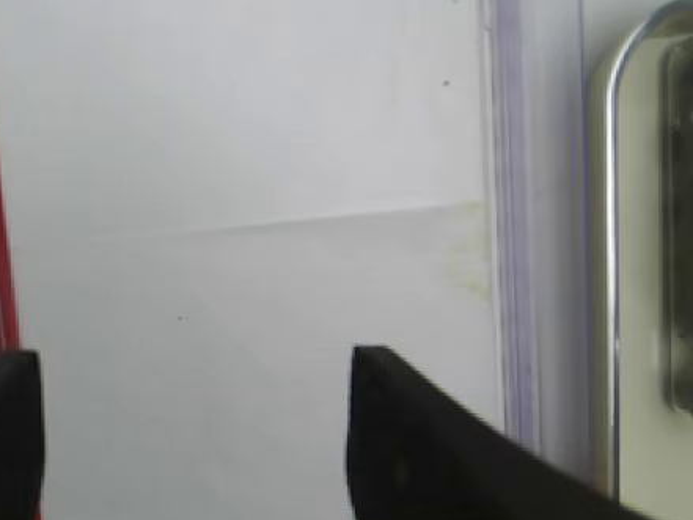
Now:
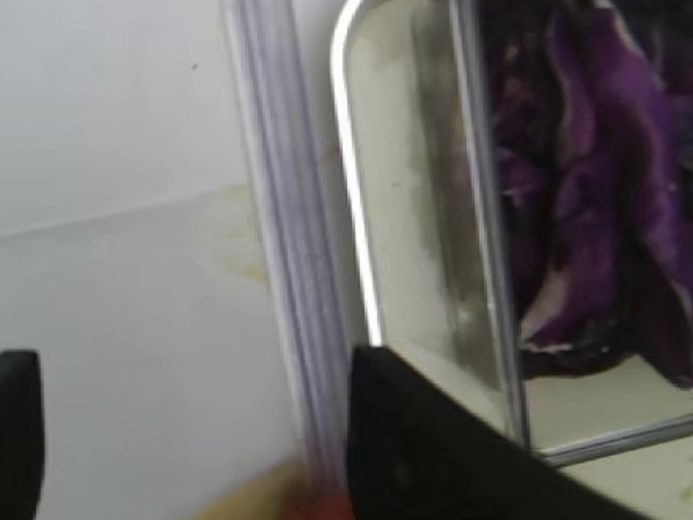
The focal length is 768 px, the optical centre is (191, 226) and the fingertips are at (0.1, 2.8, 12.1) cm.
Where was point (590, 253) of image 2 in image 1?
out of view
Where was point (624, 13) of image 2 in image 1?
out of view
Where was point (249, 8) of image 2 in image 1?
[505, 32]
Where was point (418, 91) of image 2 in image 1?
[660, 133]
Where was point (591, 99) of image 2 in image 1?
out of view
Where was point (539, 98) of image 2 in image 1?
out of view
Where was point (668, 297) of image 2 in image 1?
out of view
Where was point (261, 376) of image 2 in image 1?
[473, 390]
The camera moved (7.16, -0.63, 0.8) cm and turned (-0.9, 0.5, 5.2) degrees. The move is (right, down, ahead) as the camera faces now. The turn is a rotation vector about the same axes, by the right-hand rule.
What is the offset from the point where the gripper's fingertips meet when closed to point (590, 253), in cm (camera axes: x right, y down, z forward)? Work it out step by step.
Same point in image 1: out of view, so can't triangulate
Depth by eye ≈ 21.5 cm
Right of the camera ≈ 11.0 cm
Down from the camera ≈ 0.8 cm
From the fingertips = (right, down, depth) - fingertips = (11.0, 0.8, 21.5) - (0.1, 2.8, 12.1) = (10.9, -2.0, 9.4) cm
Is that point where the fingertips would close? no
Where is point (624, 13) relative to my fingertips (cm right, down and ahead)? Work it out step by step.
Same point in image 1: out of view, so can't triangulate
Depth by eye ≈ 20.5 cm
Right of the camera ≈ 11.4 cm
Down from the camera ≈ -5.6 cm
From the fingertips = (right, down, depth) - fingertips = (11.4, -5.6, 20.5) - (0.1, 2.8, 12.1) = (11.3, -8.4, 8.4) cm
Is that point where the fingertips would close? no
